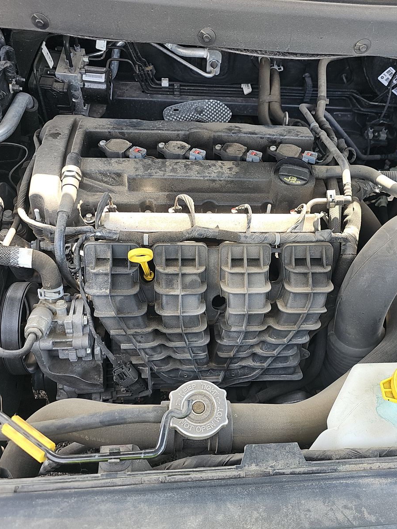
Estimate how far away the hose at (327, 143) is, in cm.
80.7
